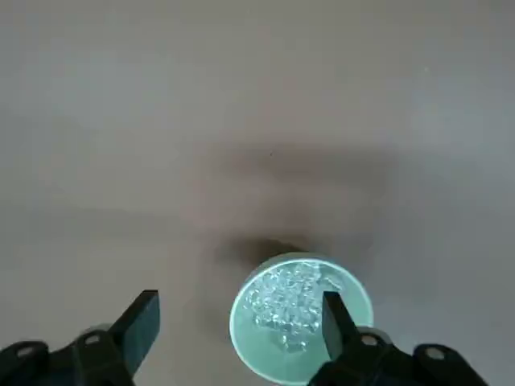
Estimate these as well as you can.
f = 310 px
Query: How far do I shift left or right to line up with the small green bowl at (298, 323)?
Result: 4cm right
Query: how far till the fingertips are even with the small green bowl at (298, 323)
Result: 12cm
